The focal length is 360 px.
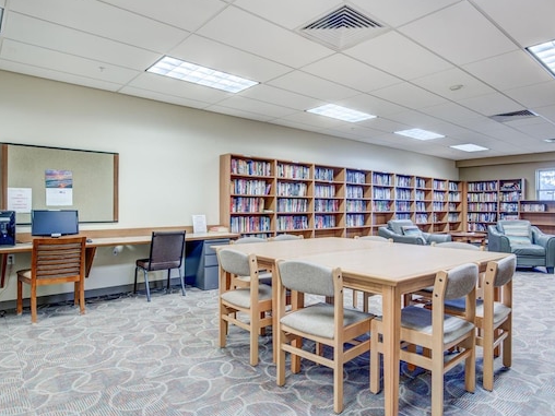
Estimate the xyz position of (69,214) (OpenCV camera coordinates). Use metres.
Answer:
(-2.43, 0.08, 4.36)

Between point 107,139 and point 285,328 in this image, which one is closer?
point 285,328

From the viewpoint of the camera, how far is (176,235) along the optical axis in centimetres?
459

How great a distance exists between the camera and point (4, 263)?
4.04m

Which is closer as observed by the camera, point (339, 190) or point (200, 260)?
point (200, 260)

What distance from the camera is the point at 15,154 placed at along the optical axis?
4.18 m

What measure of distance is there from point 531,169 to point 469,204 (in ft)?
6.10

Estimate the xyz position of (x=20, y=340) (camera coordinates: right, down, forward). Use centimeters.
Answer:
(-222, 115, 324)

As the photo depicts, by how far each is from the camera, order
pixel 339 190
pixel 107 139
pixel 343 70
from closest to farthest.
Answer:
pixel 343 70 < pixel 107 139 < pixel 339 190

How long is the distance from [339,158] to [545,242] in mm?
4037

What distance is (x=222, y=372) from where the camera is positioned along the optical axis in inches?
100

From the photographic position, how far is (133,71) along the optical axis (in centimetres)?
405

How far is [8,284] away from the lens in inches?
165

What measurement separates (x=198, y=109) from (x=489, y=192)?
883cm

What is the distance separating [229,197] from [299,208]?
1.53 meters

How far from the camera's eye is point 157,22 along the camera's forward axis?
298 centimetres

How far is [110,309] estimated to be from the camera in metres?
4.17

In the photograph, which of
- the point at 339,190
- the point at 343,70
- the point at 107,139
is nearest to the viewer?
the point at 343,70

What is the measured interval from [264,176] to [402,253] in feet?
11.4

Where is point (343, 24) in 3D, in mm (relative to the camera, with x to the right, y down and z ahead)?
(543, -1500, 2937)

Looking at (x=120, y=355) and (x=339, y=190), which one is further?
(x=339, y=190)

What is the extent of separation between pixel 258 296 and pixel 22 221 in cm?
315

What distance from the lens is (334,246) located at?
3528 millimetres
